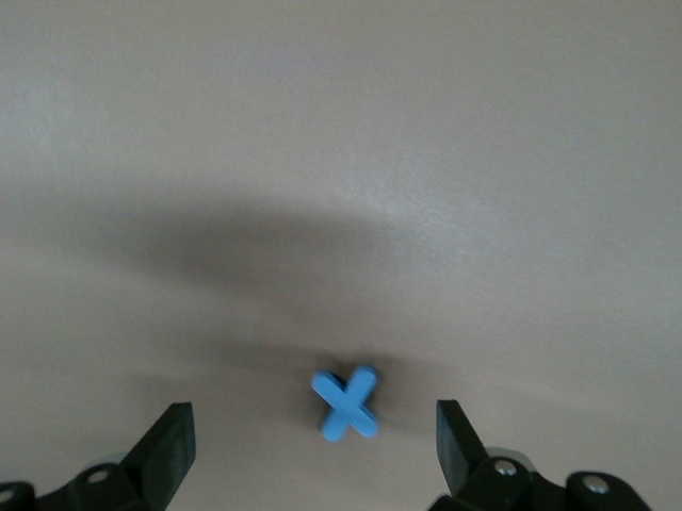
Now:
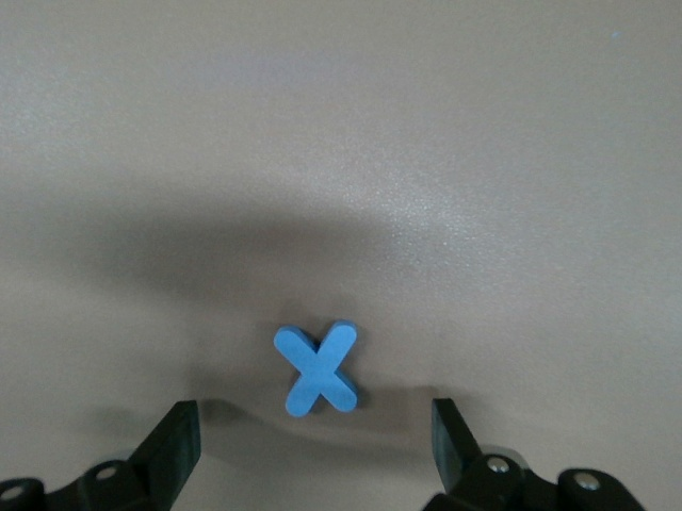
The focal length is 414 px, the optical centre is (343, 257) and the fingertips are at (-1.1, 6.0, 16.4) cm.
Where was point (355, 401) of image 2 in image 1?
[376, 428]
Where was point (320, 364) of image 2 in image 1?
[347, 401]
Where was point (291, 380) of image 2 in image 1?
[324, 412]
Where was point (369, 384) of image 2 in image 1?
[387, 414]
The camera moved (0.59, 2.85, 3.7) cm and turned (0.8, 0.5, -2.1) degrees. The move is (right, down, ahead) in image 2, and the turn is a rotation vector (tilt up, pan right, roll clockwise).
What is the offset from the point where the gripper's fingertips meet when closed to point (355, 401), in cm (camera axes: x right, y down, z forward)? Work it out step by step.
Same point in image 1: (376, 428)
Lens distortion: small
With the camera's turn undone = (376, 428) rotated by (-0.8, -0.5, 2.1) degrees = (366, 436)
Disparity in y = 436 - 401 = 35 px
Pixels from centre = 436 - 257 = 179 px
Depth = (focal length * move down - pixels from centre * move ahead) / disparity = (414 * 2.85 - 179 * 3.7) / 35 = (1179.9 - 662.3) / 35 = 517.6 / 35 = 14.8 cm
Right of the camera = (x - centre x) * depth / focal length = (355 - 343) * 14.8 / 414 = 0.4 cm
Down from the camera = (y - centre y) * depth / focal length = (401 - 257) * 14.8 / 414 = 5.1 cm
Offset = (right, down, depth) - fingertips = (0.4, 5.1, 14.8) - (-1.1, 6.0, 16.4) = (1.5, -0.9, -1.6) cm
Would closing now pinch that exact spot? yes
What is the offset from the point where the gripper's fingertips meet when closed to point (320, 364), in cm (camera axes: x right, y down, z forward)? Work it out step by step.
Same point in image 1: (347, 401)
Lens distortion: small
With the camera's turn undone = (347, 401) rotated by (-0.8, -0.5, 2.1) degrees = (338, 407)
Disparity in y = 407 - 364 = 43 px
Pixels from centre = 407 - 257 = 150 px
Depth = (focal length * move down - pixels from centre * move ahead) / disparity = (414 * 2.85 - 150 * 3.7) / 43 = (1179.9 - 555) / 43 = 624.9 / 43 = 14.5 cm
Right of the camera = (x - centre x) * depth / focal length = (320 - 343) * 14.5 / 414 = -0.8 cm
Down from the camera = (y - centre y) * depth / focal length = (364 - 257) * 14.5 / 414 = 3.7 cm
Offset = (right, down, depth) - fingertips = (-0.8, 3.7, 14.5) - (-1.1, 6.0, 16.4) = (0.3, -2.3, -1.9) cm
Would closing now pinch that exact spot? no
